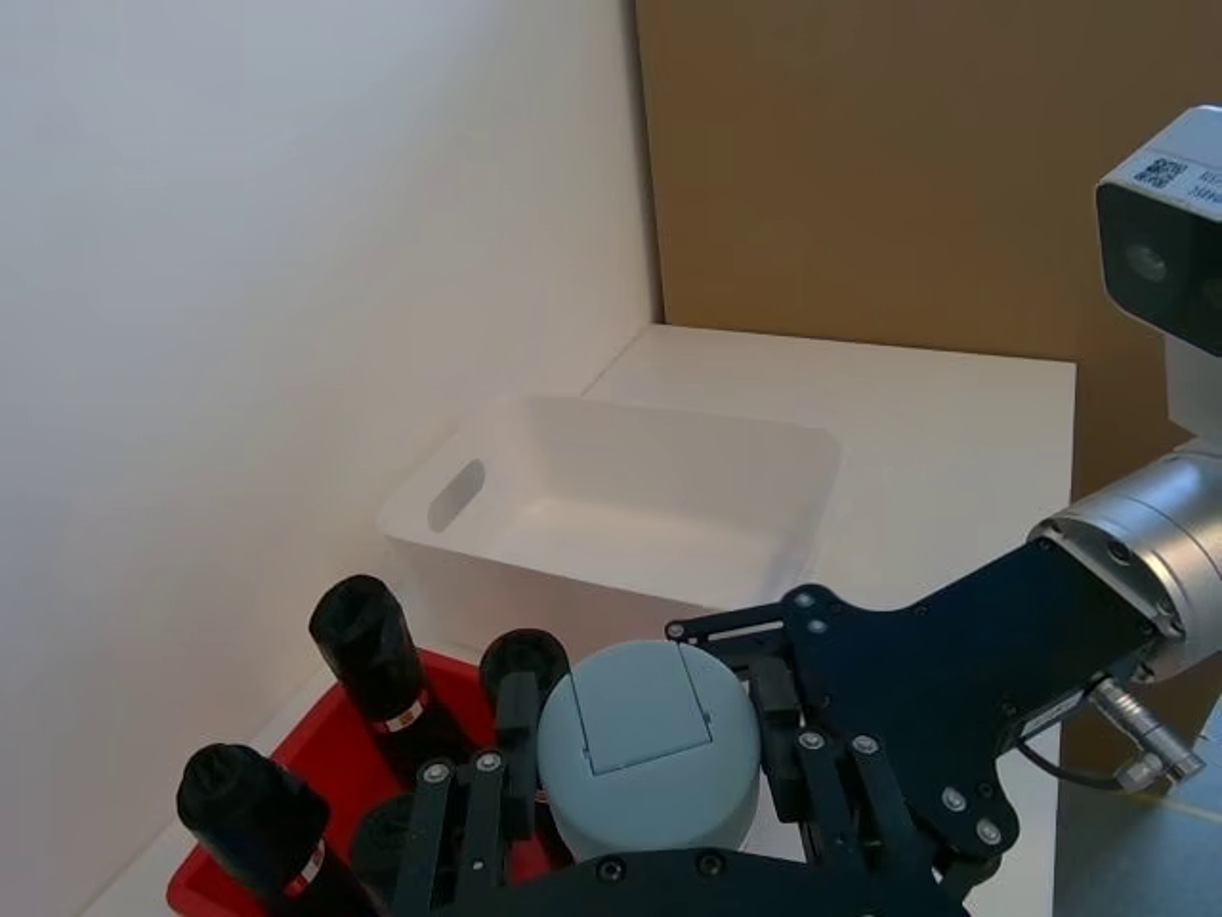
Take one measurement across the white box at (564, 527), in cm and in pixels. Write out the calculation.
Actual size ≈ 32.2 cm
Edge pixels: (381, 517), (813, 541)
Apparent size = √((813 - 381)² + (541 - 517)²) = 433 px
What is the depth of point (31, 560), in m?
0.383
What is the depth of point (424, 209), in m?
0.603
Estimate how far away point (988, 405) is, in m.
0.754
